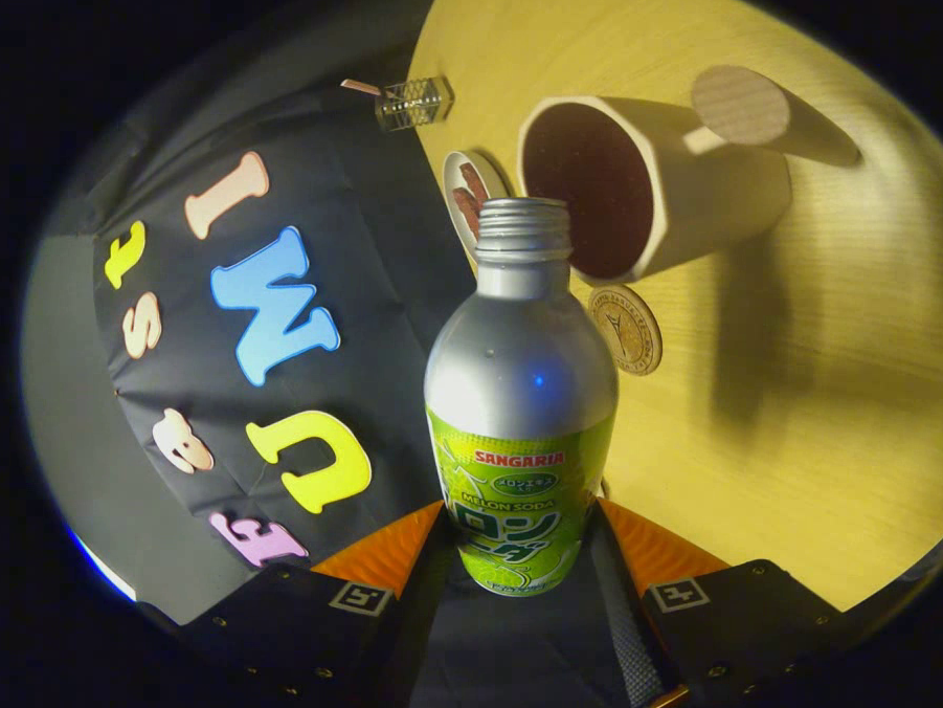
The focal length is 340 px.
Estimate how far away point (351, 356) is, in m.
0.720
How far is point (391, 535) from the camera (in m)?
0.107
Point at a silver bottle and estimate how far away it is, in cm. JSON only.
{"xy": [520, 399], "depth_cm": 8.5}
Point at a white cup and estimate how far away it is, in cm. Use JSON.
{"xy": [679, 190], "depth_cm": 7.3}
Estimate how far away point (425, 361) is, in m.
0.762
